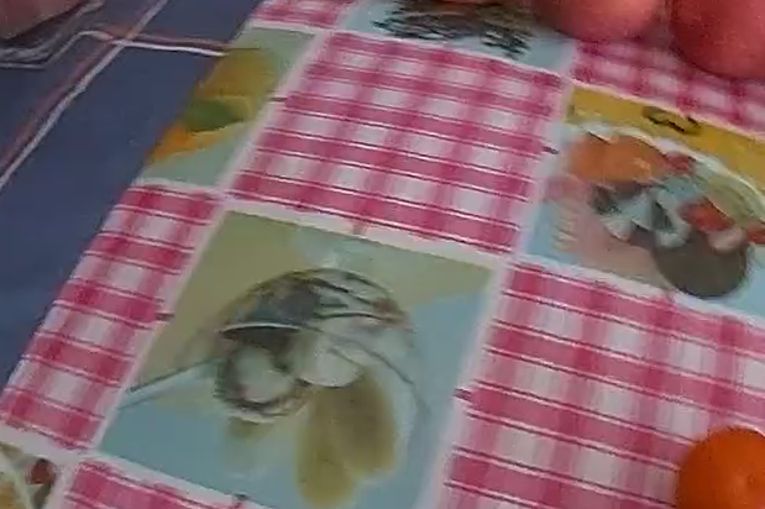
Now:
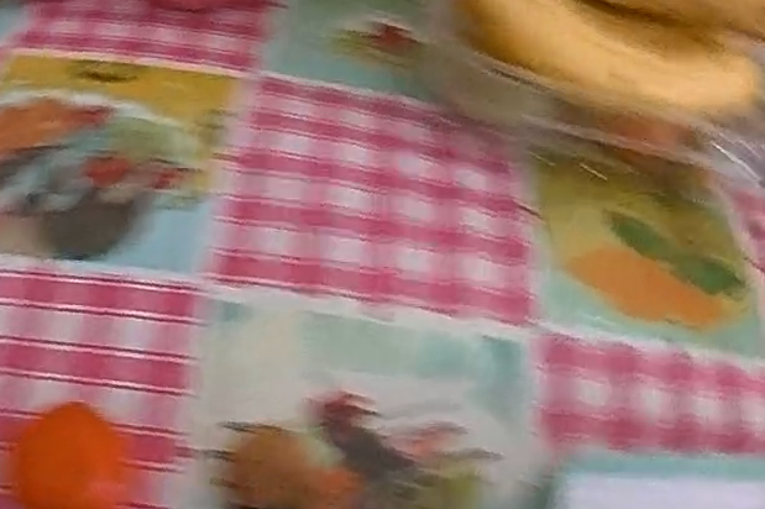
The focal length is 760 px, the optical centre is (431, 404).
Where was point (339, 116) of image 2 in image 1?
out of view
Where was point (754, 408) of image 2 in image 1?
out of view
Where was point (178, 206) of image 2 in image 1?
out of view
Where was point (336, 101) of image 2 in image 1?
out of view
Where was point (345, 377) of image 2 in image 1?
out of view
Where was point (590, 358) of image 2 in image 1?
out of view
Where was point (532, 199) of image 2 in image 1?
out of view
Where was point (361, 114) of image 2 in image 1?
out of view
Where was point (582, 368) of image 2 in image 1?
out of view
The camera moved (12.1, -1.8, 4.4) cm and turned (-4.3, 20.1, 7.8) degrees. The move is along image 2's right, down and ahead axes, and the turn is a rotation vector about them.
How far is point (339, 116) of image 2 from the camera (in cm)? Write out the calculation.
Match in image 1: out of view, so can't triangulate
Depth by eye: about 31.6 cm
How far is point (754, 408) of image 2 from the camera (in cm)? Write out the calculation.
Match in image 1: out of view, so can't triangulate
Depth by eye: about 30.0 cm
